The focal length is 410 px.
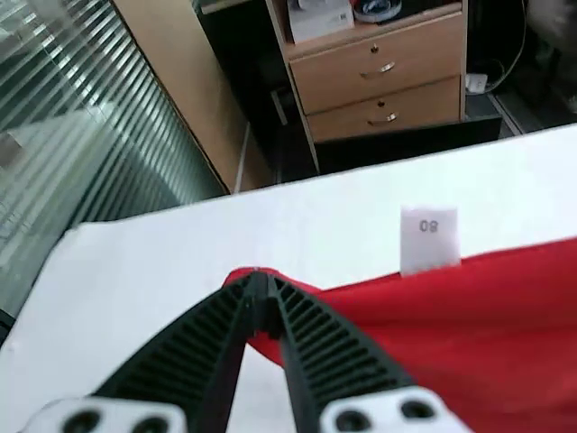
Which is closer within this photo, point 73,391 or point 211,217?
point 73,391

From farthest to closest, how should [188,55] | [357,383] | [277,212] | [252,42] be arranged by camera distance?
[252,42] → [188,55] → [277,212] → [357,383]

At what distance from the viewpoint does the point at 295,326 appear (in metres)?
0.103

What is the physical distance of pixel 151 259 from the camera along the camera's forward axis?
59.7 centimetres

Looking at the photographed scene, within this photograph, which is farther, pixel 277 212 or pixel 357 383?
pixel 277 212

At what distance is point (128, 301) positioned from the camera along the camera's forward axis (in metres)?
0.551

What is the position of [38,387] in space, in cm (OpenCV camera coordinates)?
(-30.3, 20.5, 49.3)

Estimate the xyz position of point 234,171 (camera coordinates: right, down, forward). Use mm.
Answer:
(-209, -178, 1579)

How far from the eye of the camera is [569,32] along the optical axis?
131.3cm

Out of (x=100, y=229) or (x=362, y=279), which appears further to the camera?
(x=100, y=229)

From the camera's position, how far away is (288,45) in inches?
52.14

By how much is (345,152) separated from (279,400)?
0.968 metres

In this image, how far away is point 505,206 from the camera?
49.0 cm

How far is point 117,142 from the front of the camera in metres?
0.953

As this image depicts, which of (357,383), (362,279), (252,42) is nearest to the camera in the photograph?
(357,383)

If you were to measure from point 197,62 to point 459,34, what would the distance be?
2.688ft

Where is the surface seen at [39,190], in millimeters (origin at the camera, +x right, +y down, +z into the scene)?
(-435, -47, 714)

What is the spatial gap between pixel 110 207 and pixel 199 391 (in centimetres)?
88.6

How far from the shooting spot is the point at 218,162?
143.4 centimetres

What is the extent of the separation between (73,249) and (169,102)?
0.653m

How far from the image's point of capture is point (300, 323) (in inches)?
4.10

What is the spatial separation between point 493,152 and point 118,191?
29.99 inches

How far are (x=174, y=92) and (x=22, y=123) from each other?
0.536 meters
